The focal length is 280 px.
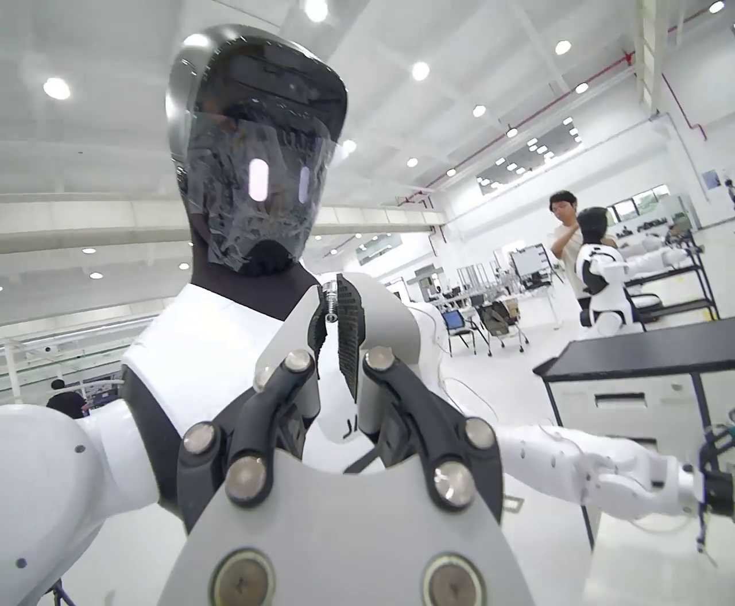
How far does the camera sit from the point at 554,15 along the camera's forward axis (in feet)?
9.964

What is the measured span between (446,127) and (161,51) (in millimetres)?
4090

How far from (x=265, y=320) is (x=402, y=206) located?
6.720m

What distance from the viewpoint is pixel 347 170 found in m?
5.054

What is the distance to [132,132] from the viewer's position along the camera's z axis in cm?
317.4

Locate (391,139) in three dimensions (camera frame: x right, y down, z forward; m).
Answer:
(0.597, -2.612, 4.604)

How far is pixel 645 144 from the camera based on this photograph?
385.2 centimetres

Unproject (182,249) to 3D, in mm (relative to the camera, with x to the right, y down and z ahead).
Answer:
(-2914, -762, 4648)

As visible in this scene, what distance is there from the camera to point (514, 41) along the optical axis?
3.345 metres

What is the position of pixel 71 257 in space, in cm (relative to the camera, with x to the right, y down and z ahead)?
(-437.1, -57.0, 409.0)

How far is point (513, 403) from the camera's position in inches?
98.60

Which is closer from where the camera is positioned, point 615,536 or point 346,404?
point 346,404

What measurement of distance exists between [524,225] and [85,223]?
23.268ft

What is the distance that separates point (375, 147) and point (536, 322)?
3832 mm

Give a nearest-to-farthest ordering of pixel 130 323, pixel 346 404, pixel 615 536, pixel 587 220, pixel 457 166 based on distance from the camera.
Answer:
pixel 346 404 < pixel 615 536 < pixel 587 220 < pixel 130 323 < pixel 457 166

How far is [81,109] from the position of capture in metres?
2.730

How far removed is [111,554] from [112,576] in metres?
0.317

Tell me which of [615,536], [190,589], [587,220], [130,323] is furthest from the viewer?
[130,323]

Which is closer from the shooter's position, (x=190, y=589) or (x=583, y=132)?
(x=190, y=589)

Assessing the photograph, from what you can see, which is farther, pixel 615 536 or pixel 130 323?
pixel 130 323

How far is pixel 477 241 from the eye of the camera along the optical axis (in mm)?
6137

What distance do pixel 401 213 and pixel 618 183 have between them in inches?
155.38

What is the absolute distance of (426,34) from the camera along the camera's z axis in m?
3.085
